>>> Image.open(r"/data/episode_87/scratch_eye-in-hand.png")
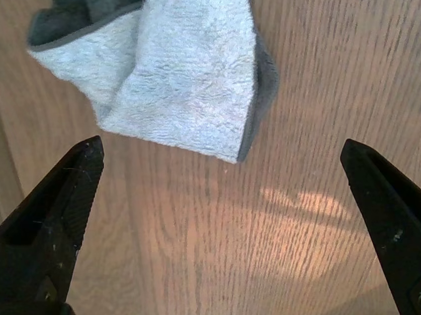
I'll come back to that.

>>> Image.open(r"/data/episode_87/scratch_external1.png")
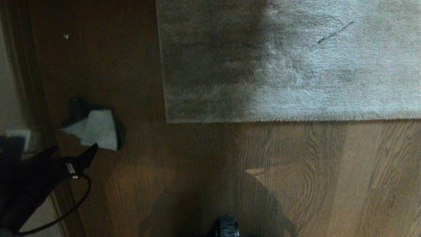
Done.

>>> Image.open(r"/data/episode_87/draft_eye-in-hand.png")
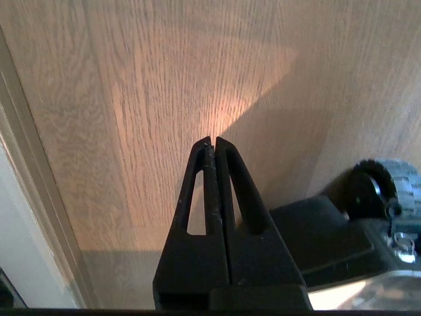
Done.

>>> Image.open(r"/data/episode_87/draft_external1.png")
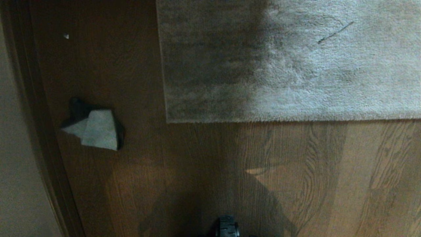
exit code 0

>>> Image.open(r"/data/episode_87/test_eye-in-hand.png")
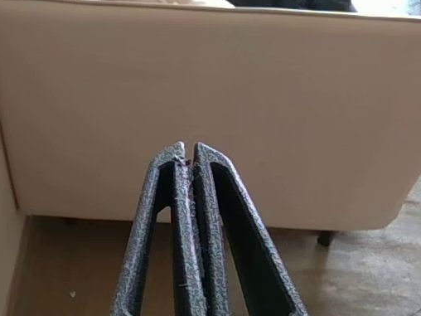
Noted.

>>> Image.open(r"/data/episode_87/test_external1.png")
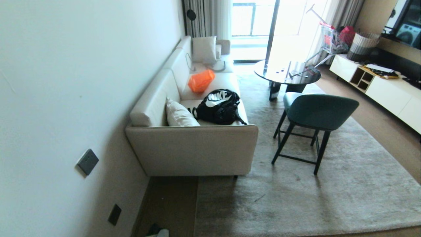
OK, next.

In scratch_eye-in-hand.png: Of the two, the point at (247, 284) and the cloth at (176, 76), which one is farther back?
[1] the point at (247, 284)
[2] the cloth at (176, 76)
1

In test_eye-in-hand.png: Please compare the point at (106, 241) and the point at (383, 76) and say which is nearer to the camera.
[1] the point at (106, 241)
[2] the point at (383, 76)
2

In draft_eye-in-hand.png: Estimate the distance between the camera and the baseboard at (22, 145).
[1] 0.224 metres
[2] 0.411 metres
2

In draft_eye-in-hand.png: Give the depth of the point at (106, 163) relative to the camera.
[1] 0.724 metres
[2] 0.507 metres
2

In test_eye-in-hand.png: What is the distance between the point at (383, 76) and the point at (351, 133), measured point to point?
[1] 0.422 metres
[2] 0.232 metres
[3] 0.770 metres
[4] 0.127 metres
4

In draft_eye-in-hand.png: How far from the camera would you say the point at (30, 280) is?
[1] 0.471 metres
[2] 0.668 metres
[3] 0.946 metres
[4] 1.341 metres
1

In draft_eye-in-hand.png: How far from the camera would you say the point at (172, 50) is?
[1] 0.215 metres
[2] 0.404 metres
2

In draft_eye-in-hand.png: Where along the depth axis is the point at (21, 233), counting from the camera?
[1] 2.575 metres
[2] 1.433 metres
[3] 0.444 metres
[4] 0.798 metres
3

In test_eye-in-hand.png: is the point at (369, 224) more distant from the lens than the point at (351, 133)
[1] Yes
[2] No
1

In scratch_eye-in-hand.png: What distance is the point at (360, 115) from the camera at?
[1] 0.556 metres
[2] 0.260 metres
2

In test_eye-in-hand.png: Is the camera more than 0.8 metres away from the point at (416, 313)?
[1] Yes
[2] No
1

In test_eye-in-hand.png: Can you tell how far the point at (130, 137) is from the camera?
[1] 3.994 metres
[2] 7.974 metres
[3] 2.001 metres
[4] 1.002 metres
4

